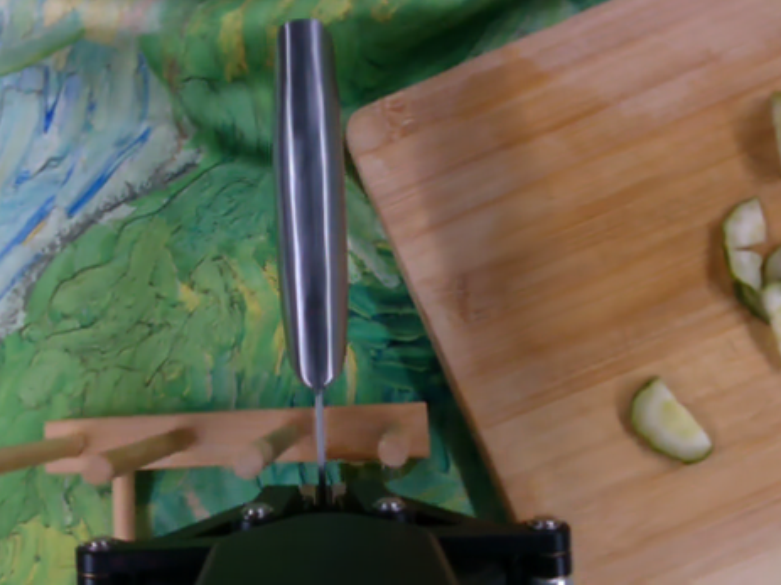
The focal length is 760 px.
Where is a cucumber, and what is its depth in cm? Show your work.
Location: (663, 422)
Opposite edges: (637, 392), (695, 460)
Apparent size = sqrt((695 - 637)**2 + (460 - 392)**2) = 89 px
Real size ~ 3.3 cm
Distance = focal length * real size / apparent size = 760 * 3.3 / 89 = 28.2 cm
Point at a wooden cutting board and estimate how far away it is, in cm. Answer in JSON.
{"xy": [557, 164], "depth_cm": 30.6}
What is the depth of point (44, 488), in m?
0.33
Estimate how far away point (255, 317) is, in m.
0.33
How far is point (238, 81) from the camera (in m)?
0.31
